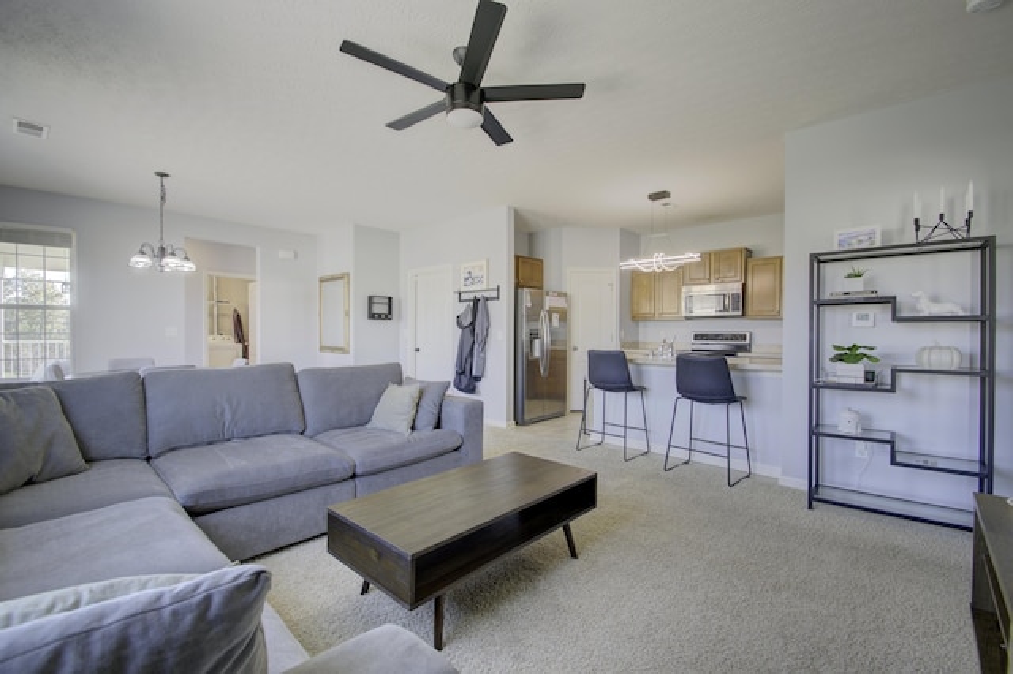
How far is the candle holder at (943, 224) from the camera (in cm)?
282.0
